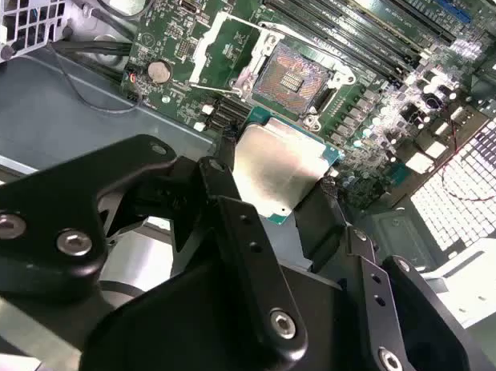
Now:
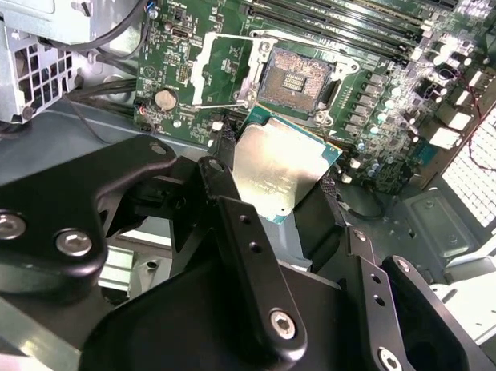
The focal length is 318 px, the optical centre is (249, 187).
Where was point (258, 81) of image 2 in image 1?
[257, 73]
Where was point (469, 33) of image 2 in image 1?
[459, 71]
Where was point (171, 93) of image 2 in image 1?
[166, 66]
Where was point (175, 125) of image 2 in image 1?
[163, 100]
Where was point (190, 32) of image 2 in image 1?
[199, 8]
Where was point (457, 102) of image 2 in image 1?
[436, 132]
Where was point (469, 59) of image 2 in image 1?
[454, 94]
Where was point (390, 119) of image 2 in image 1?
[373, 136]
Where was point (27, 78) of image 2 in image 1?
[13, 14]
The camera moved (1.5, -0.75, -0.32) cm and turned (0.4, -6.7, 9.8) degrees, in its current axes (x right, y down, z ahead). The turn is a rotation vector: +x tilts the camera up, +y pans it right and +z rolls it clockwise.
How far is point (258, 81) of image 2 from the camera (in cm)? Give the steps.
In image 1: (257, 73)
Lens distortion: small
Corrected for the turn = (257, 73) rotated by (-0.4, 6.7, -9.8) degrees = (275, 72)
Disparity in x = 275 - 258 = 17 px
Pixels from centre = 275 - 249 = 26 px
Depth = (focal length * move right - pixels from centre * move ahead) / disparity = (318 * 1.5 - 26 * (-0.32)) / 17 = (477 - (-8.32)) / 17 = 485.32 / 17 = 28.5 cm
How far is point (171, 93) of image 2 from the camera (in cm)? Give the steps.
In image 1: (166, 66)
Lens distortion: small
Corrected for the turn = (166, 66) rotated by (-0.4, 6.7, -9.8) degrees = (186, 84)
Disparity in x = 186 - 171 = 15 px
Pixels from centre = 186 - 249 = -63 px
Depth = (focal length * move right - pixels from centre * move ahead) / disparity = (318 * 1.5 - (-63) * (-0.32)) / 15 = (477 - 20.16) / 15 = 456.84 / 15 = 30.5 cm
